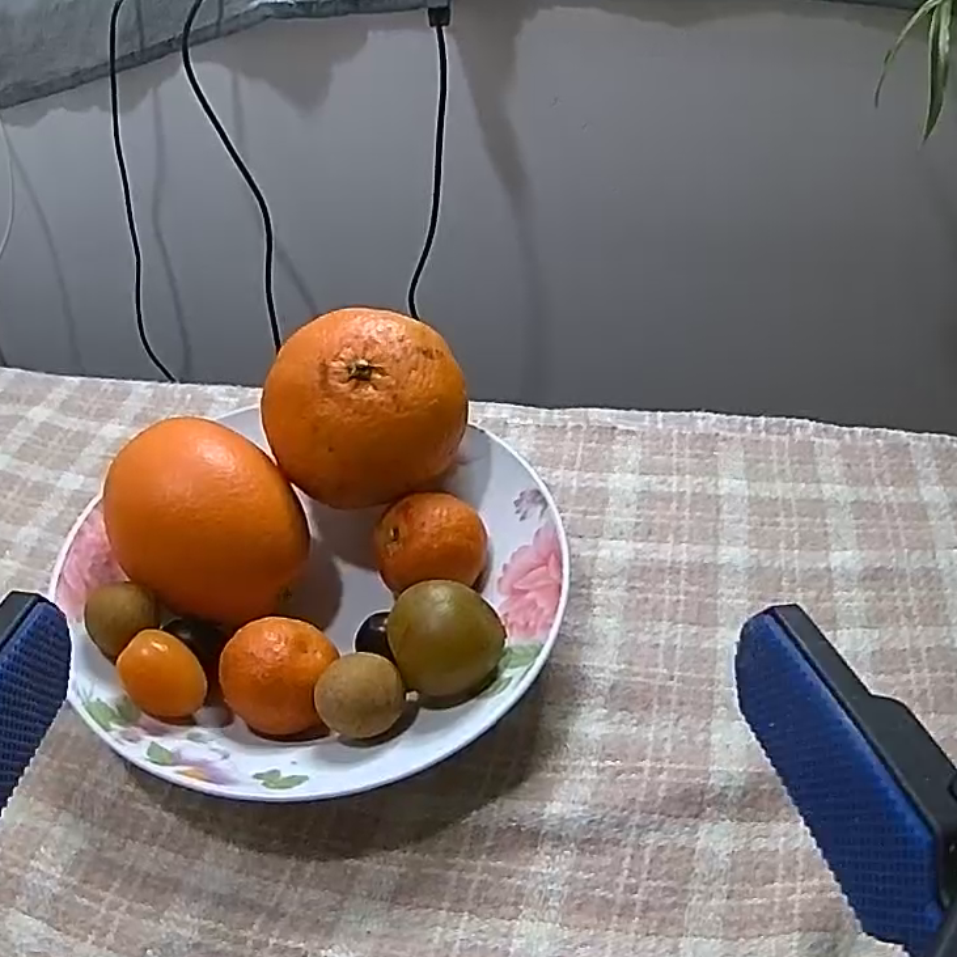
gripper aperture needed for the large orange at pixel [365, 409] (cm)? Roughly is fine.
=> Around 7 centimeters across.
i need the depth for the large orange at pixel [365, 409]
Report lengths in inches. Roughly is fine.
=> Depth: 10 inches.
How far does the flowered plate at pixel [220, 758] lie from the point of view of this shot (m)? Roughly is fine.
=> Roughly 0.21 meters.
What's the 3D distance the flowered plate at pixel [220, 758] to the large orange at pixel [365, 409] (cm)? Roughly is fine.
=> It's about 12 centimeters.
